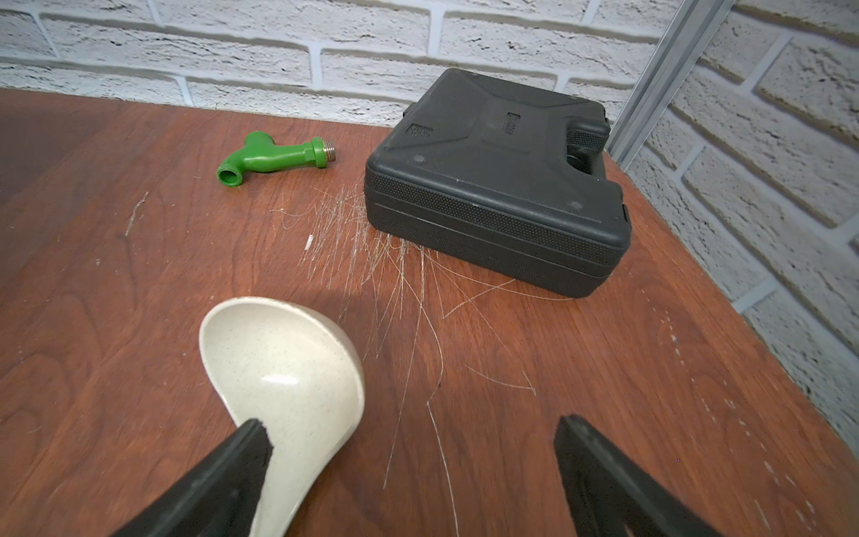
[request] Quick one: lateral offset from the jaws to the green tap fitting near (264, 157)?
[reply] That's 14.4 cm left.
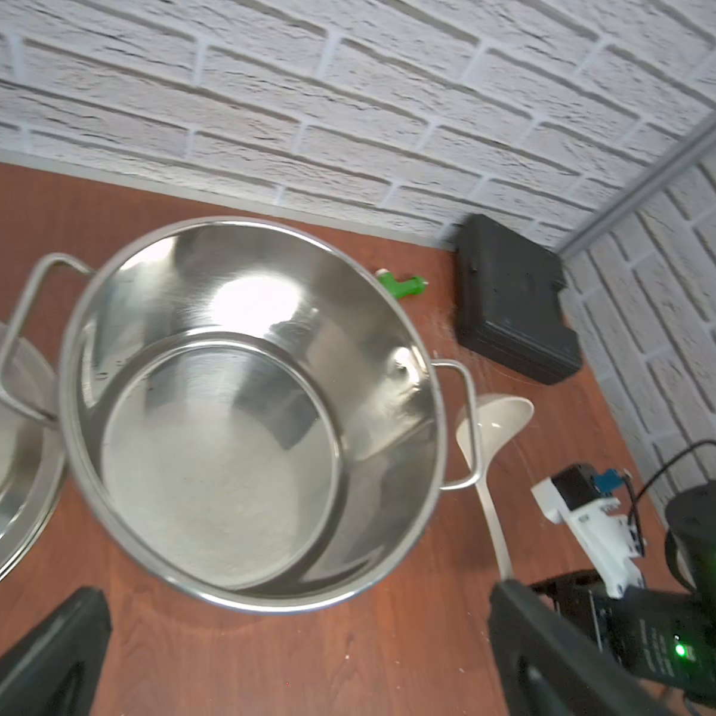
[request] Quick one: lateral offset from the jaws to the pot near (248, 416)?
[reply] That's 5.7 cm left.
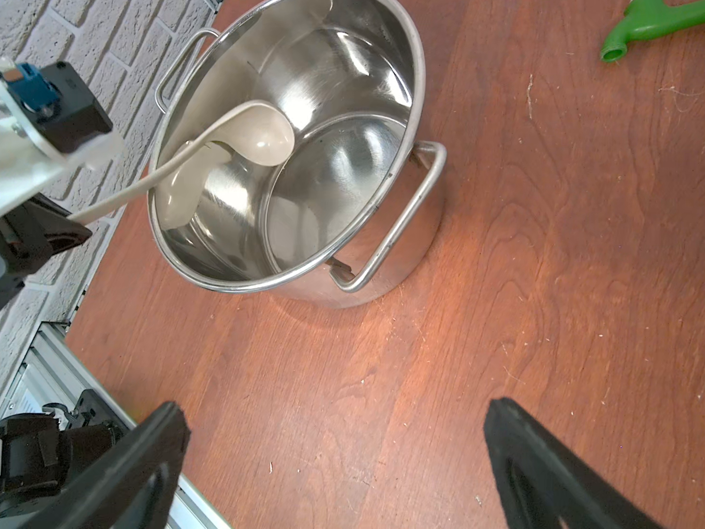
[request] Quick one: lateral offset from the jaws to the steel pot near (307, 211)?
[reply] That's 4.4 cm left.
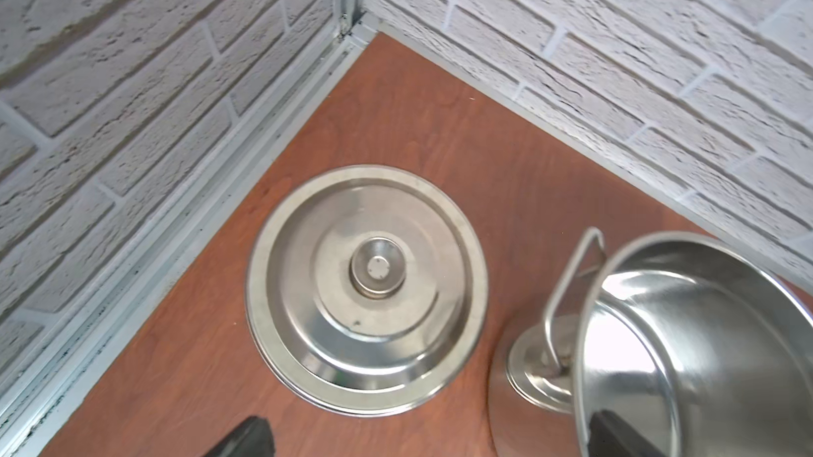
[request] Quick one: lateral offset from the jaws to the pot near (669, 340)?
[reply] That's 26.1 cm right.
